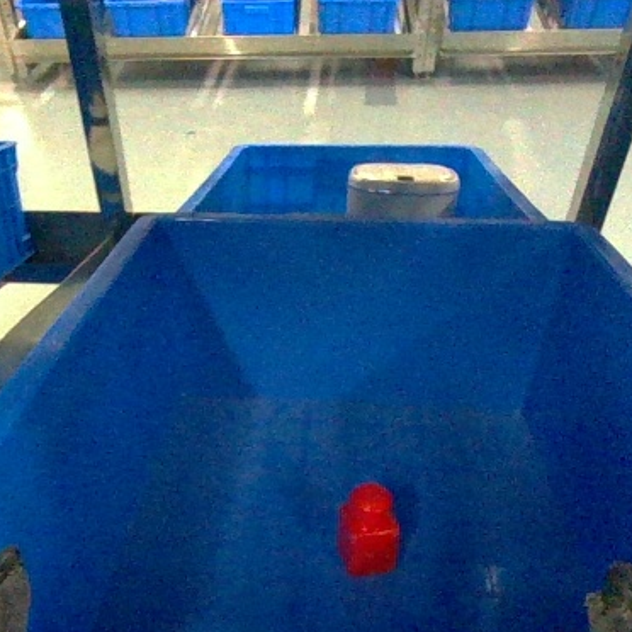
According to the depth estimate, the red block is 16.9 inches from the camera.
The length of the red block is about 2.5 inches.
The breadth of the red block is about 1.5 inches.
